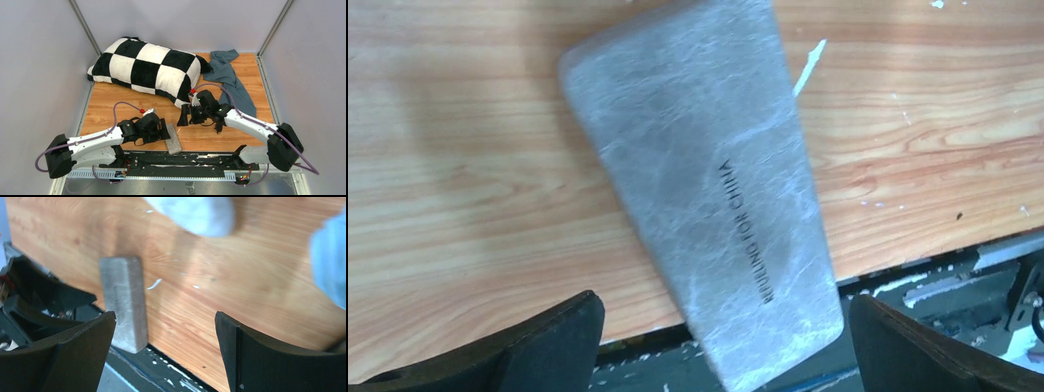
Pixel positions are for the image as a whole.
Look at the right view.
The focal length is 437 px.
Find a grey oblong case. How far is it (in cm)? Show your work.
Position in the image: (713, 191)
Edges: (638, 233), (804, 143)
Apparent size = √((804 − 638)² + (233 − 143)²) = 189 px
Real size ≈ 6.5 cm
Depth = focal length × real size / apparent size = 437 × 6.5 / 189 = 15.0 cm
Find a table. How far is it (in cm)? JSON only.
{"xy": [442, 202], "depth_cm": 14.5}
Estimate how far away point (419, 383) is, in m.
0.070
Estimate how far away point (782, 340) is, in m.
0.195
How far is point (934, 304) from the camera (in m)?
0.297
